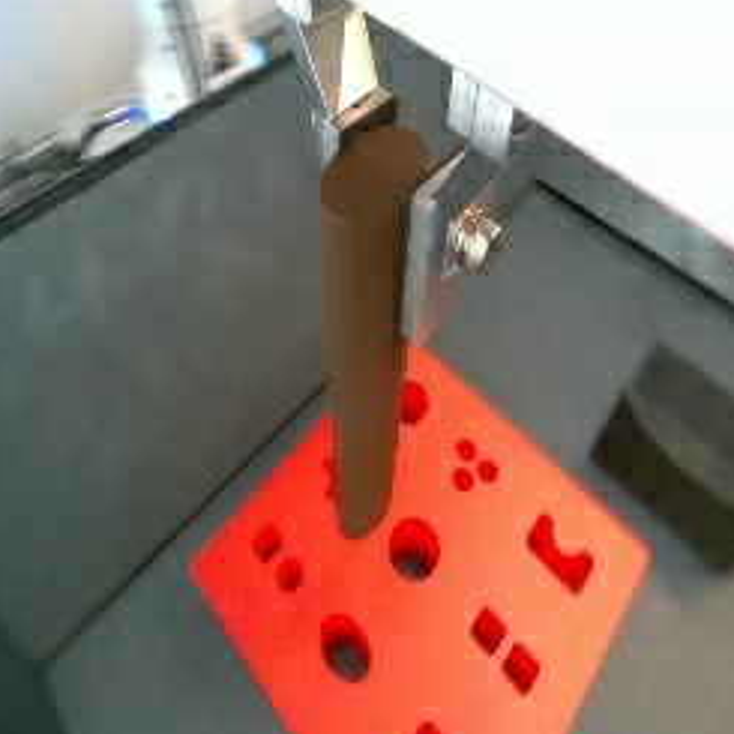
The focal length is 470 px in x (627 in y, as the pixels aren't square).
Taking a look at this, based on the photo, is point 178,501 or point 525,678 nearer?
point 525,678

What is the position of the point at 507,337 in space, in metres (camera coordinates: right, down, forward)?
(0.147, -0.023, 0.492)

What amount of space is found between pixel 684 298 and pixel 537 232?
0.542 feet

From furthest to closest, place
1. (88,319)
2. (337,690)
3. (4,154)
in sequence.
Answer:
(4,154), (88,319), (337,690)

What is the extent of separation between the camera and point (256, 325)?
0.423 m

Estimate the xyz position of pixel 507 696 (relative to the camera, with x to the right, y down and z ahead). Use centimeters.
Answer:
(8.7, 15.3, 28.7)

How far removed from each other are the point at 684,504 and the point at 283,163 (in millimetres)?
400

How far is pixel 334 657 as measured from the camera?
0.334 metres

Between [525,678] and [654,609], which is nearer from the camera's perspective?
[525,678]

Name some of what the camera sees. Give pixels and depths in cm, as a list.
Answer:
- bright red board (420, 609): 31.2 cm

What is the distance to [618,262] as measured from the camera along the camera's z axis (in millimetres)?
543

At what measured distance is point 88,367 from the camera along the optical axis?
1.167 feet

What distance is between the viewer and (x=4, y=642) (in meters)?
0.328

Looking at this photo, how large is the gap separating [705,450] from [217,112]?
1.588 ft

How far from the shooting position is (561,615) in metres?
0.309

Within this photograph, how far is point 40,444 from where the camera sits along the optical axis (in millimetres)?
340

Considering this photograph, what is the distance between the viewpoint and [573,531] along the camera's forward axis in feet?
1.103

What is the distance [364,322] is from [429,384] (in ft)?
0.891
